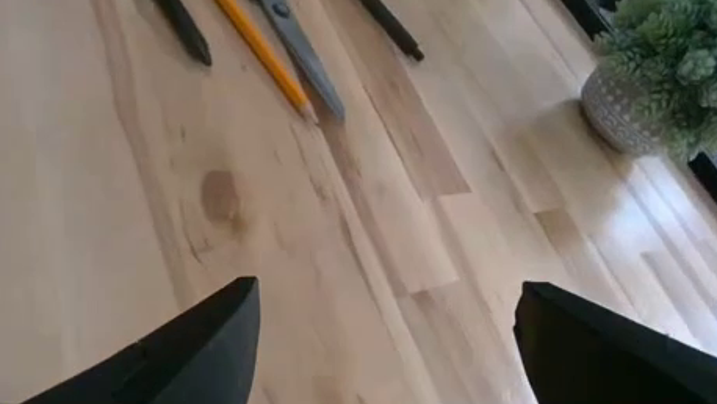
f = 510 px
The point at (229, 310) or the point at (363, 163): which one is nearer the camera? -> point at (229, 310)
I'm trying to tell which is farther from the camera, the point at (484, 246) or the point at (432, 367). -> point at (484, 246)
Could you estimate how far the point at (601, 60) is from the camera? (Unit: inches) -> 15.6
